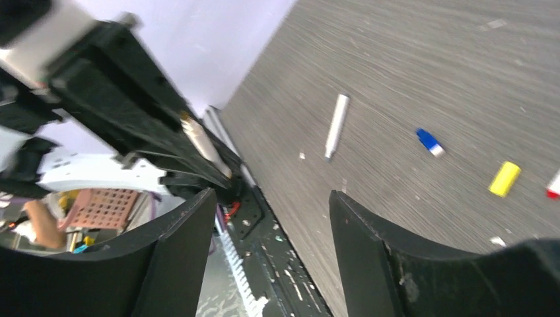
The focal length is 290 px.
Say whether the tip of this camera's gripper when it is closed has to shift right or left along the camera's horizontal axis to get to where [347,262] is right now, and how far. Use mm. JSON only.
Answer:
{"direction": "right", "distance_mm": 30}

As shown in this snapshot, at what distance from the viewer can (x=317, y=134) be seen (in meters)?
0.464

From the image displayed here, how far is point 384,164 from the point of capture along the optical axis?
364mm

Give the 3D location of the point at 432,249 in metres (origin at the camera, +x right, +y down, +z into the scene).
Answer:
(0.039, 0.022, 0.071)

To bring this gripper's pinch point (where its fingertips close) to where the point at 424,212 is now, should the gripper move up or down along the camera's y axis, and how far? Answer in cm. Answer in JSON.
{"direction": "down", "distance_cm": 3.7}

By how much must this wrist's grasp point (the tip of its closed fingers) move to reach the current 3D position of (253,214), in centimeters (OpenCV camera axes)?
(-3.6, 7.3, 34.8)

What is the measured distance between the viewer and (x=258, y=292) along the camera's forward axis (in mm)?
440

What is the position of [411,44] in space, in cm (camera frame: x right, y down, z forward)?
(18.6, -16.2, 39.1)

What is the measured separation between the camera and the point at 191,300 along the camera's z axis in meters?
0.106

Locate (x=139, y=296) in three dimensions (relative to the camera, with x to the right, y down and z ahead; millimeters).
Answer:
(-32, 32, 67)

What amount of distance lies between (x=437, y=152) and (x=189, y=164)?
0.871 feet

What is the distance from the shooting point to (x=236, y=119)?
2.174 ft

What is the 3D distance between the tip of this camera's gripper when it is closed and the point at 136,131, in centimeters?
10.5

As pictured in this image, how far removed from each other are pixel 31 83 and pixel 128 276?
0.570 feet

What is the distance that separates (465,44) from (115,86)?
0.375 metres

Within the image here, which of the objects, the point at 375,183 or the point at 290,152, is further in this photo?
the point at 290,152

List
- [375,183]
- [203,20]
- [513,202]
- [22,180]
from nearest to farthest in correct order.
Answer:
[513,202], [375,183], [22,180], [203,20]

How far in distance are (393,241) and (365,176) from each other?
30.9cm

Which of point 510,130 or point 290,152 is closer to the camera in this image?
point 510,130

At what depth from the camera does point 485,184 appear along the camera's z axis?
279 mm

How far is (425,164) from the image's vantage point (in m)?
0.327

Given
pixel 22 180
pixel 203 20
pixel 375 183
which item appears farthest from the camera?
pixel 203 20

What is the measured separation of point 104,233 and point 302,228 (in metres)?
0.979

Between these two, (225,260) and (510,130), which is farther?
(225,260)

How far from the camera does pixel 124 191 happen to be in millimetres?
928

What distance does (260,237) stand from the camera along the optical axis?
0.478 metres

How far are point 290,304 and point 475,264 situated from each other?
39.5cm
